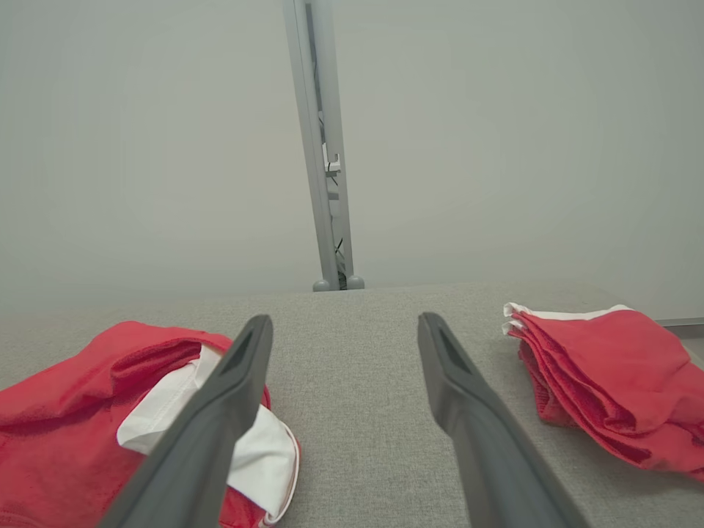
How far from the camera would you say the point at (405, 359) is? 34.4 centimeters
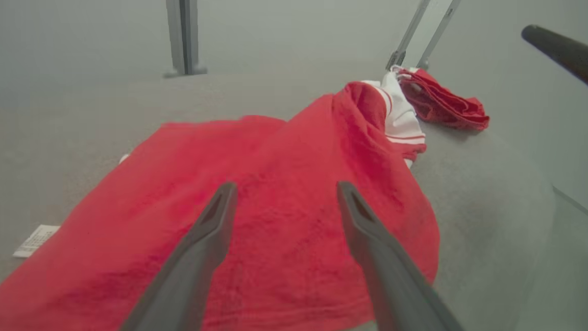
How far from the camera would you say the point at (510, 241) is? 28.3 centimeters
